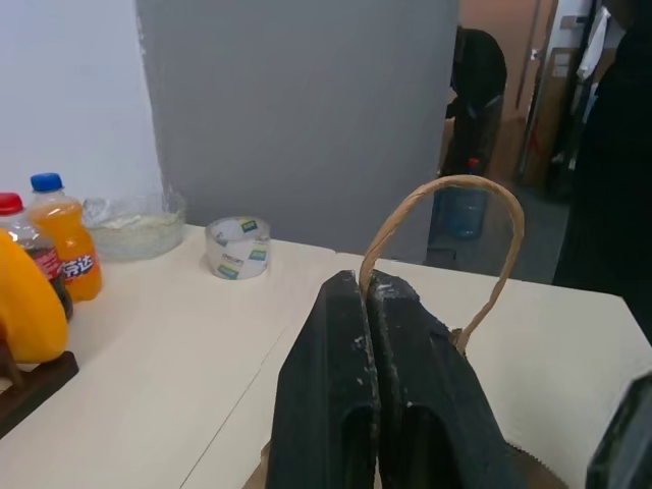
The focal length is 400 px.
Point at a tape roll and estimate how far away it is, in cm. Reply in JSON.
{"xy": [236, 248], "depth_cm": 53.0}
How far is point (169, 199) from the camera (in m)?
0.697
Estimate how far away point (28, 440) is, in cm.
31.7
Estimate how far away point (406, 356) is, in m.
0.063
